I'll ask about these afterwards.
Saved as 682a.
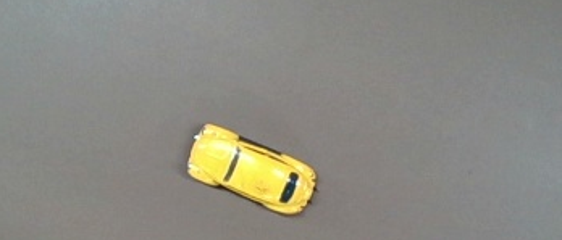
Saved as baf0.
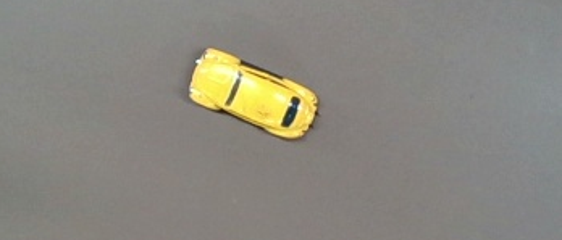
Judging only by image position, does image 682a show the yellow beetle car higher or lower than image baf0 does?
Lower
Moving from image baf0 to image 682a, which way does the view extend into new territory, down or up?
Up
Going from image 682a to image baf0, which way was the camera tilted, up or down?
Down
